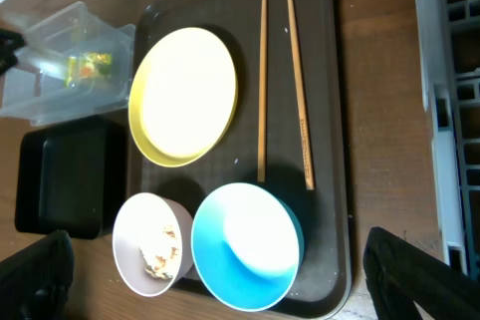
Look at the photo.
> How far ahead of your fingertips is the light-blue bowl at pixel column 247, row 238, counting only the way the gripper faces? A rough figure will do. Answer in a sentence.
The forward distance from the fingertips along the gripper's pointing direction to the light-blue bowl at pixel column 247, row 238 is 21cm.
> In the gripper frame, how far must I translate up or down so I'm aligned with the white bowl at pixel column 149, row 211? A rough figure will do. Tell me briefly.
Move 19cm down.
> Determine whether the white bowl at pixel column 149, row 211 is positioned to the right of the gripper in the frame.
no
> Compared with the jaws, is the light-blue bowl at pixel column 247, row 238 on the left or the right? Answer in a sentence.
Measured against the claw, the light-blue bowl at pixel column 247, row 238 lies right.
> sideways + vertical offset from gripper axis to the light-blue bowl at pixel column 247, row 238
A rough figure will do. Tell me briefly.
It's 4cm right and 18cm down in the gripper's frame.
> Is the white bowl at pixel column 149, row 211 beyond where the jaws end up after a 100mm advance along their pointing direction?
yes
